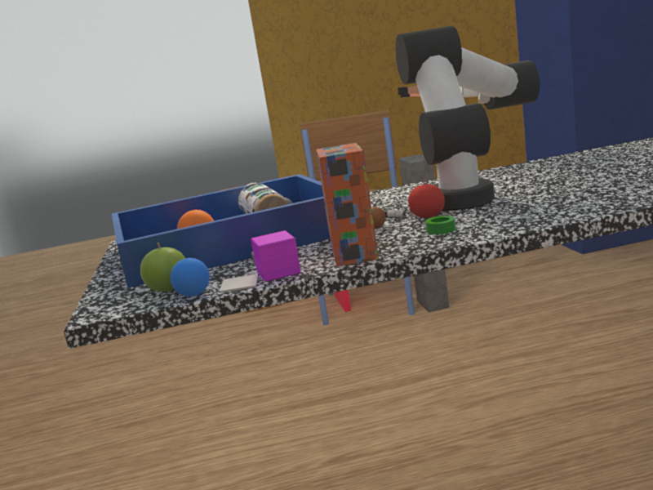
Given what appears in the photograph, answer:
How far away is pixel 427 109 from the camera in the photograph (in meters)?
1.266

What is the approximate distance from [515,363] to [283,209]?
4.867ft

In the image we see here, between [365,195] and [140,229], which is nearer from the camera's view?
[365,195]

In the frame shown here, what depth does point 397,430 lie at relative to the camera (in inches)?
80.18

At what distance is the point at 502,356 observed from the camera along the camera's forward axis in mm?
2397

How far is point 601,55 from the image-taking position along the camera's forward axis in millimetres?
3070

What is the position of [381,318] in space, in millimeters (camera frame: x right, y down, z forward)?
(241, 323, 2907)

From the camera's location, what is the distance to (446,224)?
1.092m

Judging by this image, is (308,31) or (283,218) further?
(308,31)

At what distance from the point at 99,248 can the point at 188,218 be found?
13.707ft

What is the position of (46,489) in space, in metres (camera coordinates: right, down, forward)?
(-0.851, 0.744, 2.025)

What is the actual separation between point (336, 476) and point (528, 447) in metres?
0.540

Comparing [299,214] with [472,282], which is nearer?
[299,214]

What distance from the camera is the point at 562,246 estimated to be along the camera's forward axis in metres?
3.471

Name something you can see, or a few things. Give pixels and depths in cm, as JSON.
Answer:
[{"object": "ball", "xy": [189, 277], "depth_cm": 95.3}, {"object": "tile", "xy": [239, 283], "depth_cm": 99.8}]

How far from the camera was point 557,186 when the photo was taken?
1.292 metres

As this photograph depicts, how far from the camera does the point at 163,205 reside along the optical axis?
1.355 meters

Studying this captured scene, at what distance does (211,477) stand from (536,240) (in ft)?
4.352
